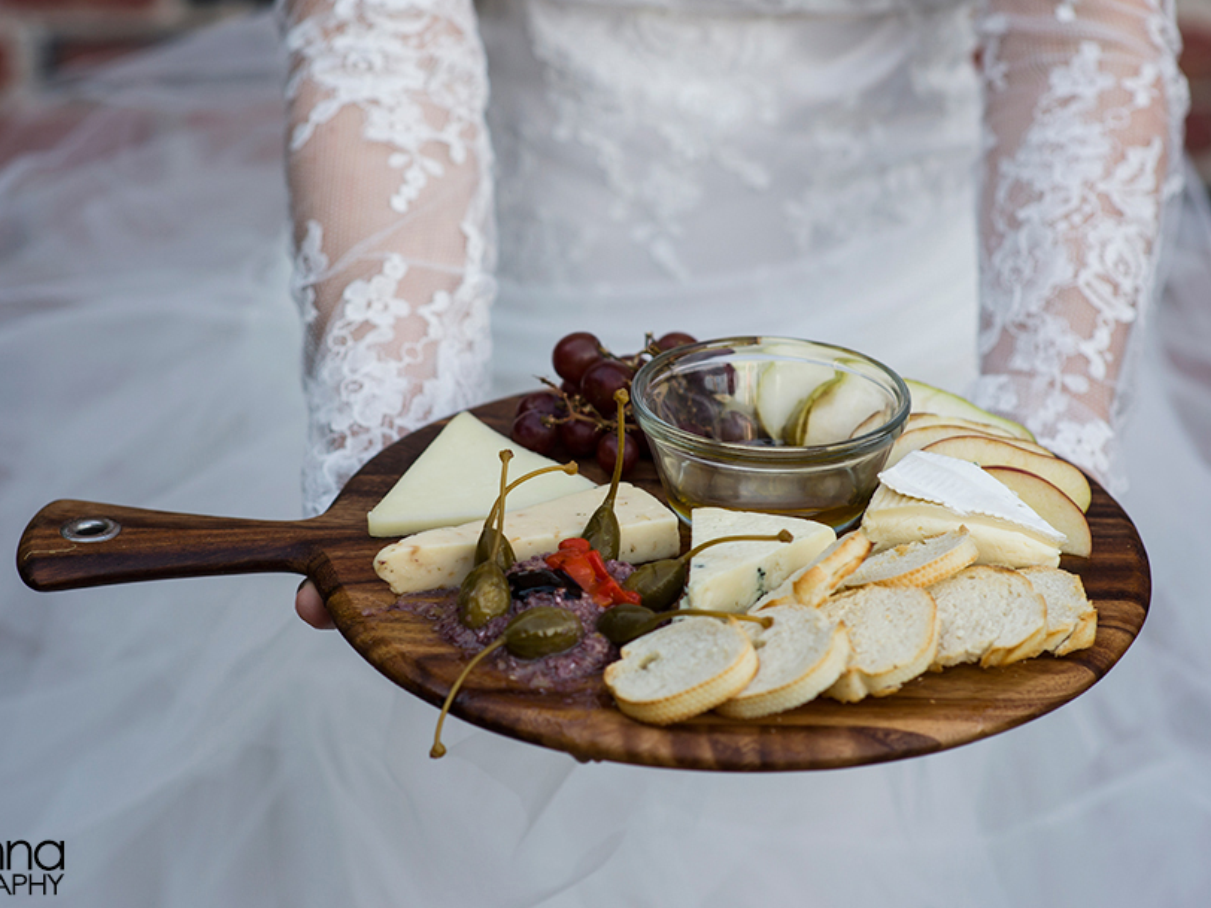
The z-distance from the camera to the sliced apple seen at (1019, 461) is 26.5 inches.
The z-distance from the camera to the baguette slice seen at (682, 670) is 22.1 inches.
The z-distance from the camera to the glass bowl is 28.0 inches.
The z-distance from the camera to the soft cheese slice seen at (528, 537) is 24.9 inches.
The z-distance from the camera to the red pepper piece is 24.2 inches.
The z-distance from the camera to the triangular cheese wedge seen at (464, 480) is 26.5 inches.
